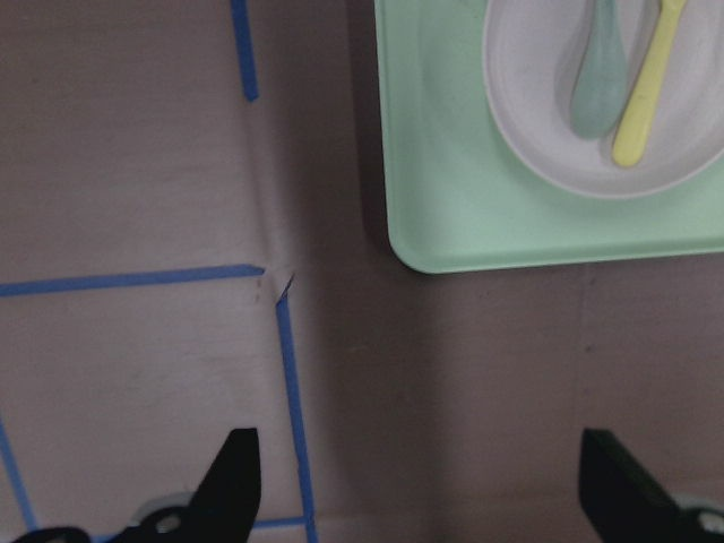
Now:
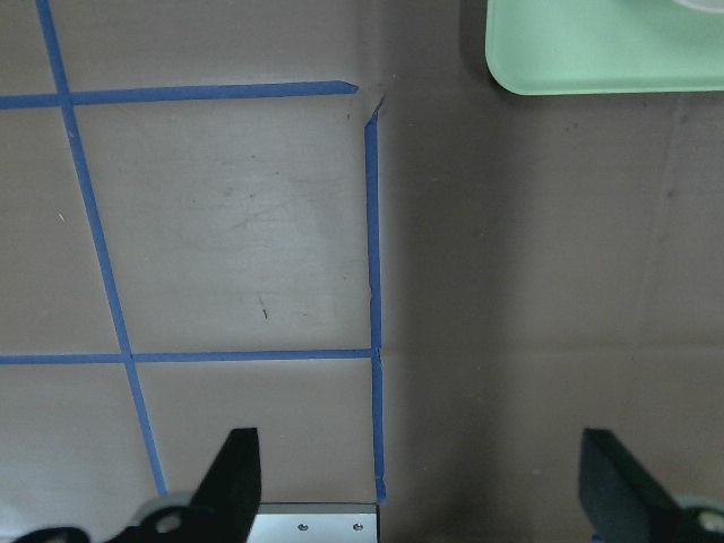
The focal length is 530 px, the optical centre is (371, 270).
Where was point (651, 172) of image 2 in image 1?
[567, 330]
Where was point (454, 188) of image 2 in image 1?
[372, 357]
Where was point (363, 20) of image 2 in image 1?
[265, 209]
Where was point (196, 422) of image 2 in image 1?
out of view
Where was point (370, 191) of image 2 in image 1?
[286, 365]
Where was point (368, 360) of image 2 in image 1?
[302, 527]
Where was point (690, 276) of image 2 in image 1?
[618, 423]
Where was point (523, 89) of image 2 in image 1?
[431, 268]
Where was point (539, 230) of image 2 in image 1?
[462, 391]
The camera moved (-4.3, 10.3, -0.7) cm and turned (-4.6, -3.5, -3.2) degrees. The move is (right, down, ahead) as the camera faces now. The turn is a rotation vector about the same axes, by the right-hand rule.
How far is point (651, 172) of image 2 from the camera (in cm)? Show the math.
In image 1: (567, 330)
Lens distortion: small
With the camera's turn undone = (567, 330) rotated by (4.6, 3.5, 3.2) degrees = (601, 300)
Disparity in y = 300 − 172 = 128 px
Pixels from centre = 300 − 270 = 30 px
Depth = (focal length × move down − pixels from centre × move ahead) / disparity = (530 × 10.3 − 30 × (-0.7)) / 128 = (5459 − (-21)) / 128 = 5480 / 128 = 42.8 cm
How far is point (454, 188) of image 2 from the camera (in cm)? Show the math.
In image 1: (372, 357)
Lens distortion: small
With the camera's turn undone = (372, 357) rotated by (4.6, 3.5, 3.2) degrees = (401, 315)
Disparity in y = 315 − 188 = 127 px
Pixels from centre = 315 − 270 = 45 px
Depth = (focal length × move down − pixels from centre × move ahead) / disparity = (530 × 10.3 − 45 × (-0.7)) / 127 = (5459 − (-31.5)) / 127 = 5490.5 / 127 = 43.2 cm
